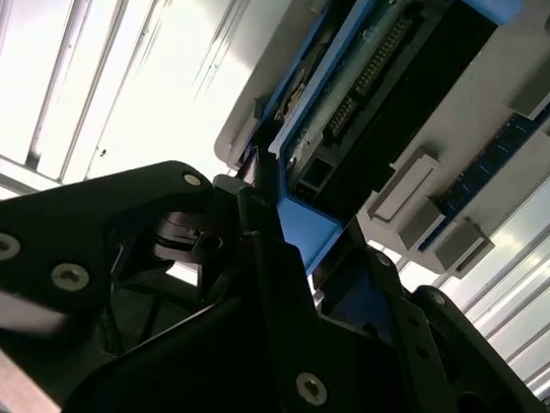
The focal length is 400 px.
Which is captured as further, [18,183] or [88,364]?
[18,183]

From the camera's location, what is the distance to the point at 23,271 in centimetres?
6.1

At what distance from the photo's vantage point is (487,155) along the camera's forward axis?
265 millimetres

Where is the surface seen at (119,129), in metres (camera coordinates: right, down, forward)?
(-0.105, -0.052, 0.270)

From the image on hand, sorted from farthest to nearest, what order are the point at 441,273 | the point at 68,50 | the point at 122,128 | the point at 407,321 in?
the point at 441,273 → the point at 122,128 → the point at 68,50 → the point at 407,321

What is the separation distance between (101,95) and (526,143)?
0.28 meters

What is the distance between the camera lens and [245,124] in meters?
0.26

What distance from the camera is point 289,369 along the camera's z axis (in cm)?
6.3

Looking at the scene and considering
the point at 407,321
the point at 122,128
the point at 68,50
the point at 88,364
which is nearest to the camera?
the point at 88,364

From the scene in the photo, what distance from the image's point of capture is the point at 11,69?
250mm

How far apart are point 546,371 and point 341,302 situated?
37.9 centimetres

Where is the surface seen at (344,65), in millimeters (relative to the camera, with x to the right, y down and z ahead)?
(21, -44, 126)

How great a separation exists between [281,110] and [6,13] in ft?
0.58

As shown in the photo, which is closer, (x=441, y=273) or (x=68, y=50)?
(x=68, y=50)

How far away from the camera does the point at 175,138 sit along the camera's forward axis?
27.3cm

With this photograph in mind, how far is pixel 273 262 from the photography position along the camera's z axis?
0.09 metres

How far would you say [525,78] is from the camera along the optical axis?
0.25m

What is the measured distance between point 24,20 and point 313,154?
0.727 feet

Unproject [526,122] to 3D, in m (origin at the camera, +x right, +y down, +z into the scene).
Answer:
(0.153, -0.051, 0.247)

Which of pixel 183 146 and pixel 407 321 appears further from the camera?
pixel 183 146

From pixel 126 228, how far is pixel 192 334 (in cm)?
3.0

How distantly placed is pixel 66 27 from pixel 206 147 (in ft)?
0.36

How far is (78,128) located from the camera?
0.27 meters
